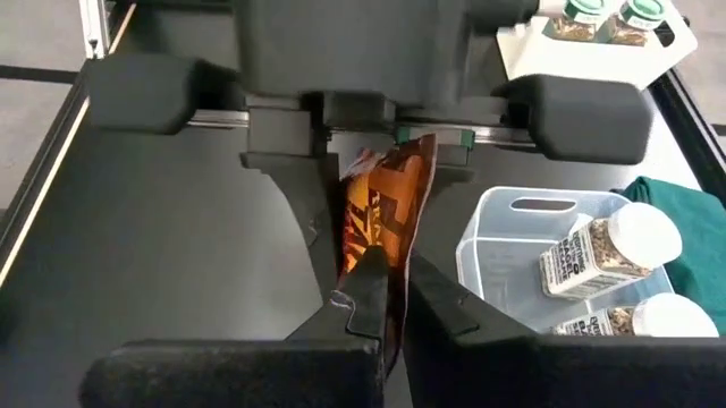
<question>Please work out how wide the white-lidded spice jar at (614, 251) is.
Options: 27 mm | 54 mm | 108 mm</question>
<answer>54 mm</answer>
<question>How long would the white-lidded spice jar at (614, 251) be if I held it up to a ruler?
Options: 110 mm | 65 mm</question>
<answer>110 mm</answer>
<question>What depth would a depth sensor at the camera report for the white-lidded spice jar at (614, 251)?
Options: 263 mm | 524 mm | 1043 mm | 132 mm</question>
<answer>263 mm</answer>
